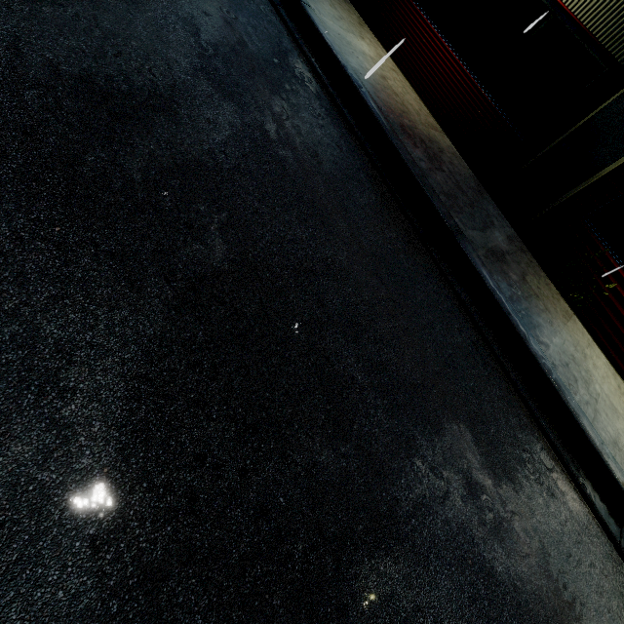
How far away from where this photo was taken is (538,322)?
15.3 feet

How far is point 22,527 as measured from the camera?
125cm

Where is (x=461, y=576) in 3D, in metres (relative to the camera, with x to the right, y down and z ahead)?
(1.07, 1.90, 2.24)

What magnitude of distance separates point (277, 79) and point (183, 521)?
16.5 ft

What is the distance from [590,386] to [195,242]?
224 inches

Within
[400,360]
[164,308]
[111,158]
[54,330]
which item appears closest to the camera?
[54,330]

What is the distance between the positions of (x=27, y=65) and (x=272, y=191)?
1941 mm

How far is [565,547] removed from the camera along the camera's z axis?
3.01 m

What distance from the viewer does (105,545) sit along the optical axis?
4.42ft

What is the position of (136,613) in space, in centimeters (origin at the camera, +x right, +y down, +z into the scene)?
(-74, 126, 130)

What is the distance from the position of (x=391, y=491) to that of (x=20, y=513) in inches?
81.2

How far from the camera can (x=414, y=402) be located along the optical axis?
9.21 feet

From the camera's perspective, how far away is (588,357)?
516cm

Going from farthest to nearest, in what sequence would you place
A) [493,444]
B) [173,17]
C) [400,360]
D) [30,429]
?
[173,17], [493,444], [400,360], [30,429]

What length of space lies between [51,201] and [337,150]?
11.3ft

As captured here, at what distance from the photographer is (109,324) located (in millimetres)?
1755

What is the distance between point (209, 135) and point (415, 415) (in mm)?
3215

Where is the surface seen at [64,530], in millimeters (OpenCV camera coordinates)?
(-1033, 915, 1304)

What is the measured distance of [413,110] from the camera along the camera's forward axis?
635cm

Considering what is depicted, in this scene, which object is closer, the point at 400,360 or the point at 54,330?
the point at 54,330

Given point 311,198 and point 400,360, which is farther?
point 311,198

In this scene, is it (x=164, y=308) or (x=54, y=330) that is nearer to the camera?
(x=54, y=330)

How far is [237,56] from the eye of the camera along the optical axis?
13.0 feet
